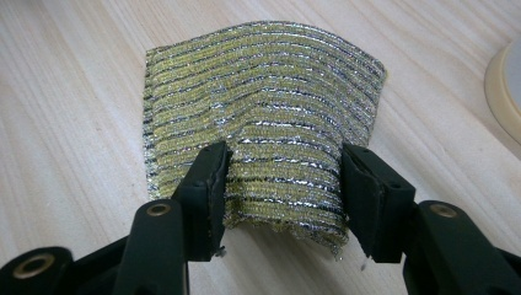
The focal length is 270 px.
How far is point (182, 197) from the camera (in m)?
0.070
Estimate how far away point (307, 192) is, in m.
0.084
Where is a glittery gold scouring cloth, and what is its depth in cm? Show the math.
Location: (267, 85)
Edges: (228, 225), (276, 23)
Size in pixels = √((276 − 228)² + (225 − 23)²) = 208 px
Real size ≈ 8.0 cm
Distance = focal length × real size / size in pixels = 270 × 8.0 / 208 = 10.4 cm
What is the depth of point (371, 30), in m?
0.146
